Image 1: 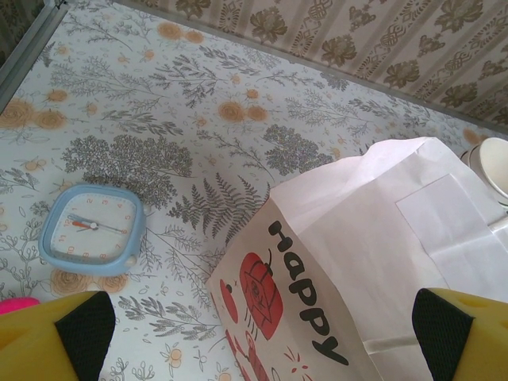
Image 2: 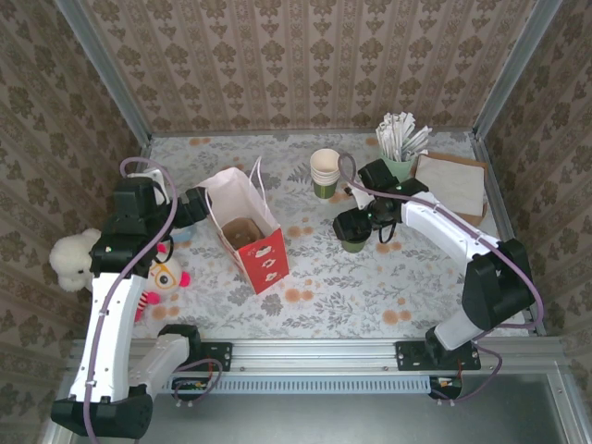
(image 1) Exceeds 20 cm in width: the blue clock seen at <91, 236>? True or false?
false
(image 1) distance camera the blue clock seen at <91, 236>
around 31.6 cm
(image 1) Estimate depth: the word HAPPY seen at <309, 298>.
around 13.7 cm
